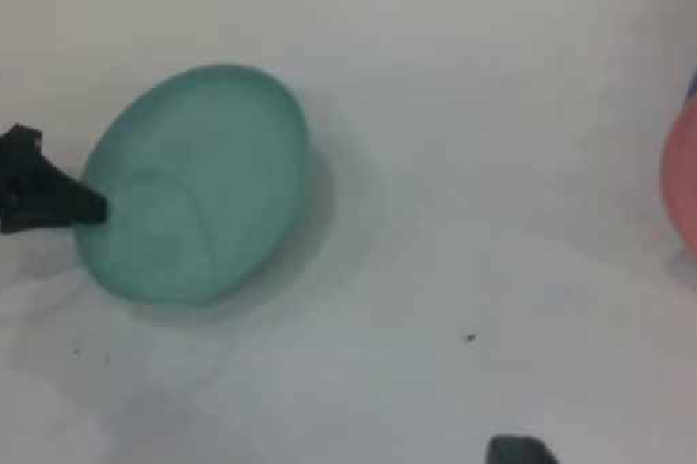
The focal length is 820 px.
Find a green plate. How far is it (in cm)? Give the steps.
Location: (201, 167)
Edges: (95, 278), (291, 95)
Size in pixels = √((291 − 95)² + (278 − 95)²) = 268 px
Physical size ≈ 21.0 cm
Depth = focal length × physical size / size in pixels = 820 × 21.0 / 268 = 64.3 cm
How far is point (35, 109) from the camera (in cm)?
81.5
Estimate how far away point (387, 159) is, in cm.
63.2
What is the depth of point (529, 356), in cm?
50.6
